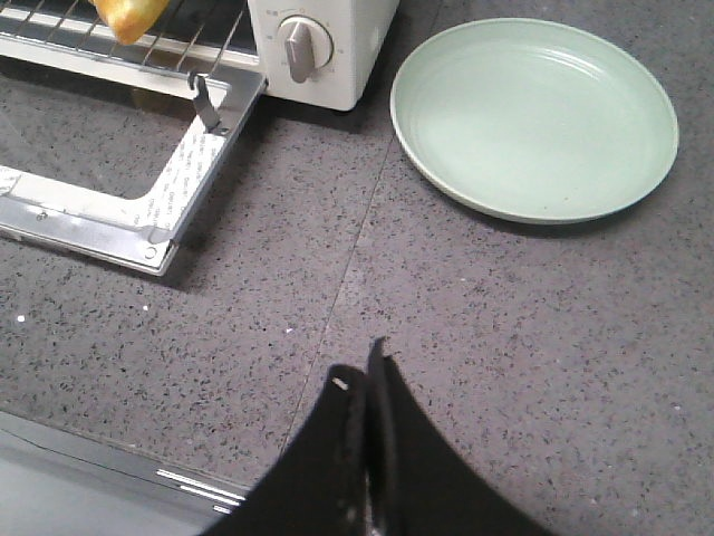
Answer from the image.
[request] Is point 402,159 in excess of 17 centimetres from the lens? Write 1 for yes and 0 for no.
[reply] 1
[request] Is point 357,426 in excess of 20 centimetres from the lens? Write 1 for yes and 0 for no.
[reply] 0
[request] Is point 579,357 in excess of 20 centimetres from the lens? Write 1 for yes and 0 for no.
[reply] 1
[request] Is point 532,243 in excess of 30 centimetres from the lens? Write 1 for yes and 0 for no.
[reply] 1
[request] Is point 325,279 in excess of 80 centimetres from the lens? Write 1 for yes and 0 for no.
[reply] 0
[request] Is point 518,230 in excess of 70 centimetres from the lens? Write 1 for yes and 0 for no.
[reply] 0
